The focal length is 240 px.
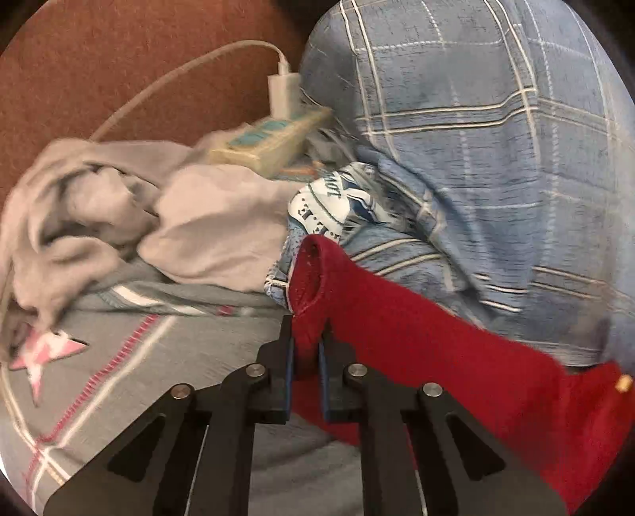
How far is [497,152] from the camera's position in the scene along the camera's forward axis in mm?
125

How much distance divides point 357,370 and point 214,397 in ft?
0.157

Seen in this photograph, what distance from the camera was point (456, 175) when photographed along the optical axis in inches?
6.18

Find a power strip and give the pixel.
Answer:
[274,139]

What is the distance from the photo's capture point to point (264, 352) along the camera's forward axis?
8.7 cm

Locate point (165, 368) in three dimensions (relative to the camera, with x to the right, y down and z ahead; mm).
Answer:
(-75, 59, 106)

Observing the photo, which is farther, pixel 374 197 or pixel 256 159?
pixel 256 159

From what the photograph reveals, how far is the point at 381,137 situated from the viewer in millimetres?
179

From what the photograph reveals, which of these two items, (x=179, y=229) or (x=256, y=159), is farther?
(x=256, y=159)

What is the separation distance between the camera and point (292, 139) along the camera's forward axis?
22.5cm

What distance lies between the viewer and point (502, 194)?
5.12 inches

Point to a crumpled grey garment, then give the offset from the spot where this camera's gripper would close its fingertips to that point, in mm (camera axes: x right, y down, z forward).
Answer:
(119,222), offset (-136, -62, 9)

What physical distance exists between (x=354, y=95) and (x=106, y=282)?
244 mm

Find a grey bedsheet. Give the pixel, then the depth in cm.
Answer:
(131, 369), 10.3 cm

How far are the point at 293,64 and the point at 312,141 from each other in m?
0.116

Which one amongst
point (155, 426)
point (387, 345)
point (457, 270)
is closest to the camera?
point (155, 426)

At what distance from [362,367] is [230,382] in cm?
4.4

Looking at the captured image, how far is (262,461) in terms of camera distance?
0.086m

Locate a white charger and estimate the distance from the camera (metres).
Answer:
(282,93), 0.215 metres

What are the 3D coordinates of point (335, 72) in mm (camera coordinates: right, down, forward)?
(29, -177, 180)

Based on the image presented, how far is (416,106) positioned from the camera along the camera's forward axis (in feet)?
0.507
